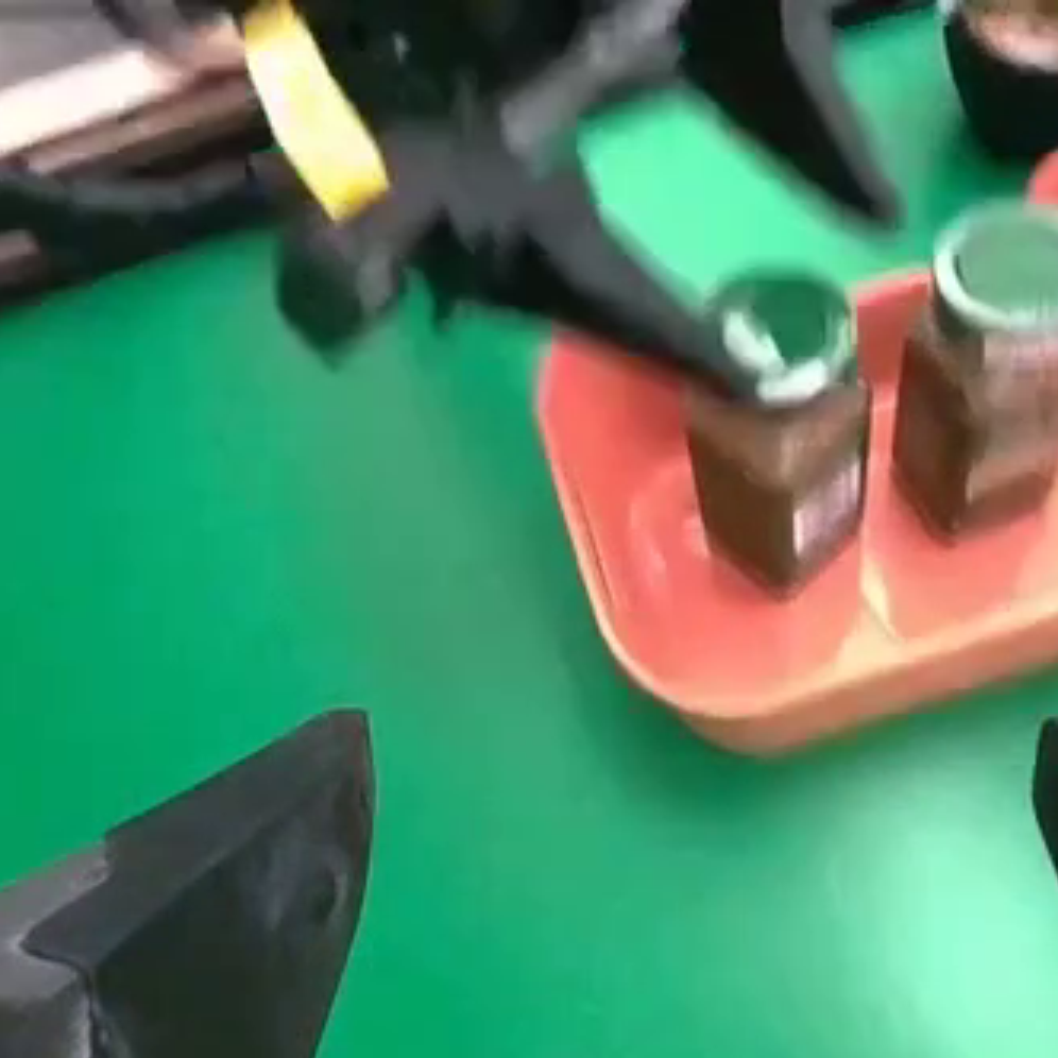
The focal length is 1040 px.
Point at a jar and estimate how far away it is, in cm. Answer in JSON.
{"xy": [1002, 352], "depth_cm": 26.9}
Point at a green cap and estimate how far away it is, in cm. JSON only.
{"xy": [782, 307], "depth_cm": 27.4}
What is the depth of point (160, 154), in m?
0.511
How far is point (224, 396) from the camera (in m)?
0.449
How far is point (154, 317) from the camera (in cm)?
48.0
